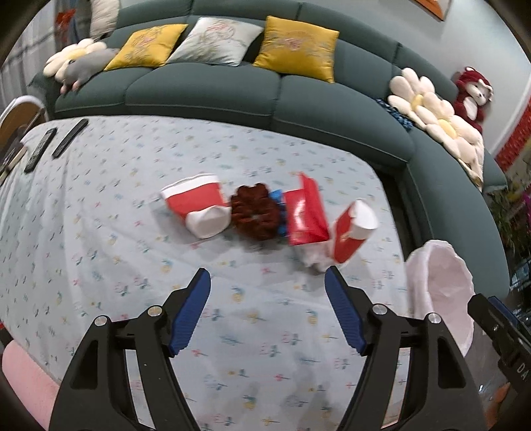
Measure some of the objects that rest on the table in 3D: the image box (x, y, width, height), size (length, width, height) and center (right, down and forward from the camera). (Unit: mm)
- red and white paper cup: [330, 199, 49, 65], [59, 41, 83], [108, 29, 253] mm
- red plastic packet: [284, 172, 46, 73], [85, 42, 71], [46, 2, 266] mm
- red and white paper cup: [161, 173, 70, 66], [91, 80, 45], [-89, -14, 263] mm
- brown scrunchie: [231, 183, 50, 58], [79, 59, 33], [-16, -2, 278] mm

